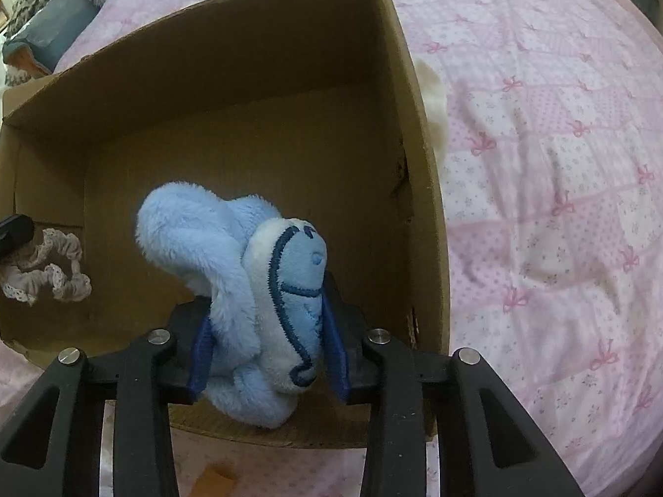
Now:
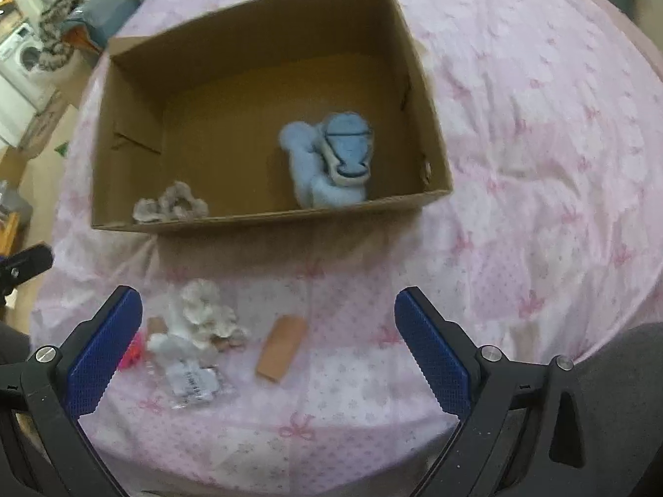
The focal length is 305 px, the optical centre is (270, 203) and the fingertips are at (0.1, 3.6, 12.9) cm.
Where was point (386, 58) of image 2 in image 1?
[377, 102]
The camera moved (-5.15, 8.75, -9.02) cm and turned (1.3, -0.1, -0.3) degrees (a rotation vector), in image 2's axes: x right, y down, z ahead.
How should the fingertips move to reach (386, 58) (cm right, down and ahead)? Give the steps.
In image 1: (377, 102)
Lens distortion: too large to triangulate
Estimated depth ~ 27.3 cm
Right of the camera ~ 11.9 cm
Down from the camera ~ -15.0 cm
From the fingertips = (right, down, depth) - fingertips = (11.9, -15.0, 27.3) - (0.1, 3.6, 12.9) = (11.8, -18.6, 14.4) cm
Would closing now pinch that exact spot? no
